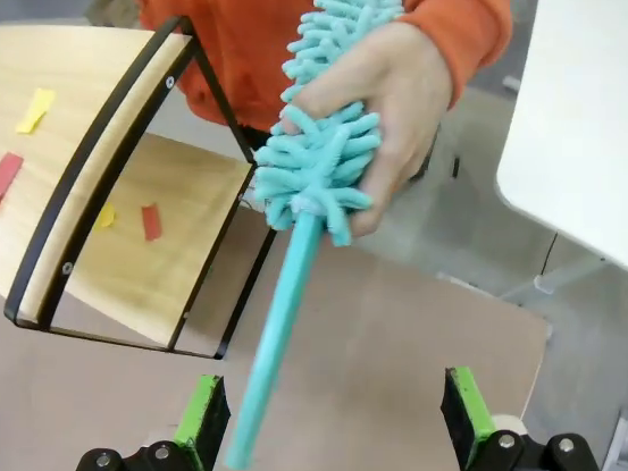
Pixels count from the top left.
Please identify which of the teal duster at (x=312, y=162) and the shelf at (x=73, y=145) is nearest the camera. The teal duster is nearer.
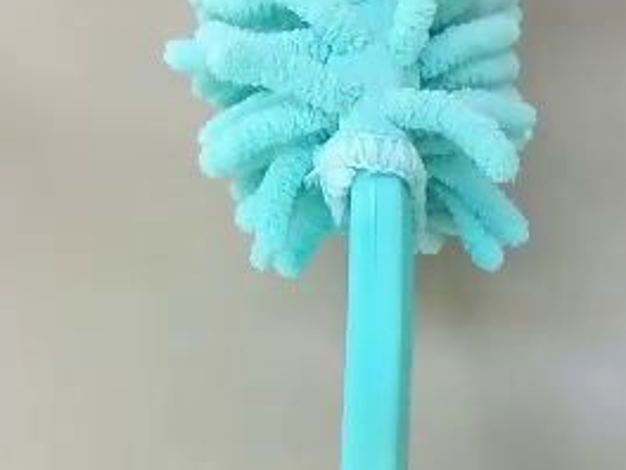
Please identify which of the spot at pixel (x=541, y=148) and the duster handle at (x=373, y=404) is nearest the camera. The duster handle at (x=373, y=404) is nearer.
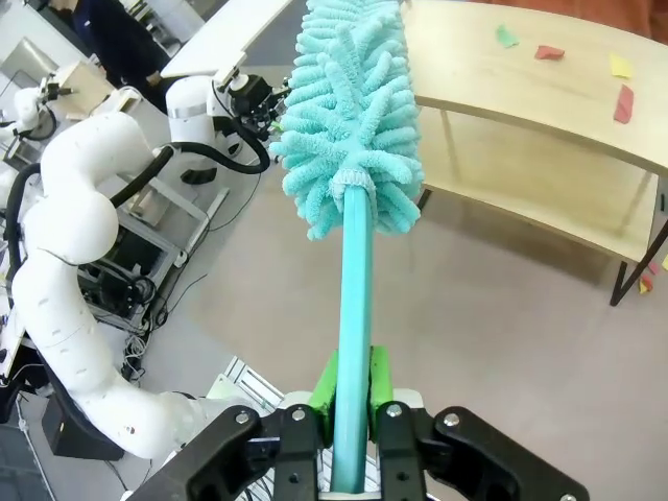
Please identify which of the duster at (x=350, y=116) and the shelf at (x=522, y=88) is nearest the camera. The duster is nearer.
